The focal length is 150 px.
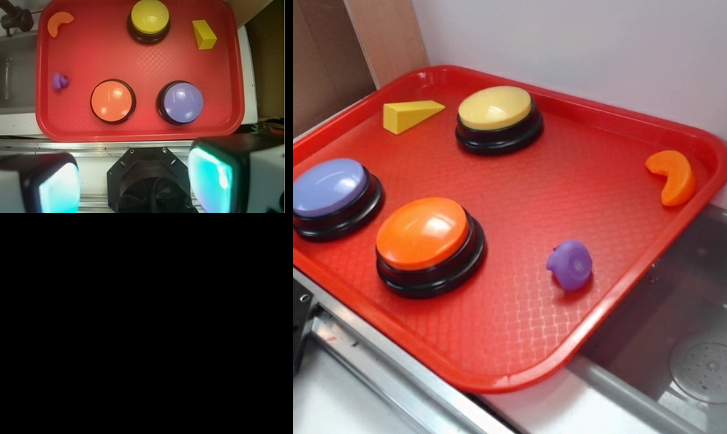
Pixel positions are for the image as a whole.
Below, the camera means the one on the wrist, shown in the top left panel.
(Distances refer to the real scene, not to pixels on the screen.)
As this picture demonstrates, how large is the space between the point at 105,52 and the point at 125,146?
7.96 inches

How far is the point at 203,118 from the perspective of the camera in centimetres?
30.3

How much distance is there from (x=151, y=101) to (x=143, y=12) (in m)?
0.175

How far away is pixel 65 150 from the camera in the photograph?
296mm

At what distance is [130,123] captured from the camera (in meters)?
0.303

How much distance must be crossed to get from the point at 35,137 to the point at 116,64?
232mm

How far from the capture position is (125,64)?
1.014 feet

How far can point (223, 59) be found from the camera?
1.022 ft

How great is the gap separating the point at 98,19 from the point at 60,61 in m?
0.125

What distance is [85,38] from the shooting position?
1.021ft

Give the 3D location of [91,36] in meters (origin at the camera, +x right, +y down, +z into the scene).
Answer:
(-0.095, -0.157, 0.312)

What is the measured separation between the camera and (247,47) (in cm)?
31.9

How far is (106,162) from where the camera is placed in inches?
11.84

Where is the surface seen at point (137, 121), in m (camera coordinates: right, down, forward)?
(0.005, 0.027, 0.303)

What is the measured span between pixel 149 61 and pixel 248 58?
9.15 inches

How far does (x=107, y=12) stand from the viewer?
314 mm

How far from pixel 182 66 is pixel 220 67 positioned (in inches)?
3.42

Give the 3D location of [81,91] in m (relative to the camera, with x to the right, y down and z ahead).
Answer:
(-0.111, -0.037, 0.306)
